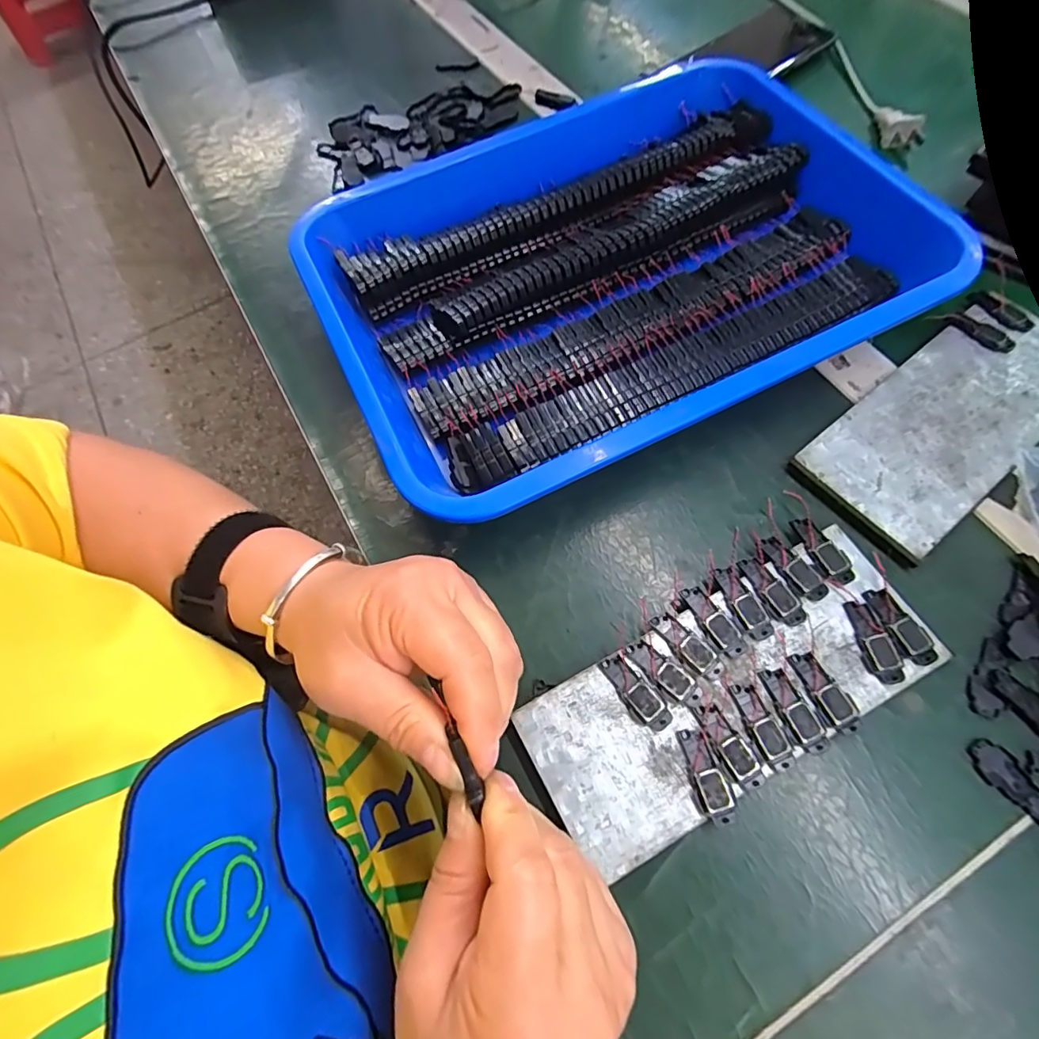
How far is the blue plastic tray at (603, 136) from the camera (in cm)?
33.1
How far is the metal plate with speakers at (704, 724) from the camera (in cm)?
24.6
